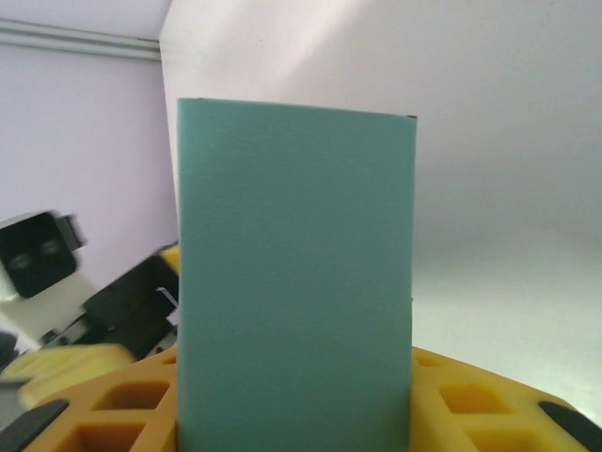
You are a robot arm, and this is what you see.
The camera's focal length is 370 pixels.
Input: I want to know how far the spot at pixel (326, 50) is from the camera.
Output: About 22.2 centimeters
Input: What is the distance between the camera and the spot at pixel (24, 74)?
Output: About 57.8 centimeters
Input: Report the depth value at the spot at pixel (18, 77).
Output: About 57.3 centimeters
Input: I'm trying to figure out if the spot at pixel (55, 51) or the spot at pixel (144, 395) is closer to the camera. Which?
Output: The spot at pixel (144, 395)
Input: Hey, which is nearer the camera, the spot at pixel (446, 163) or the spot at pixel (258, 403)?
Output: The spot at pixel (258, 403)
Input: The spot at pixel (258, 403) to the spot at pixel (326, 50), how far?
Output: About 21.2 centimeters
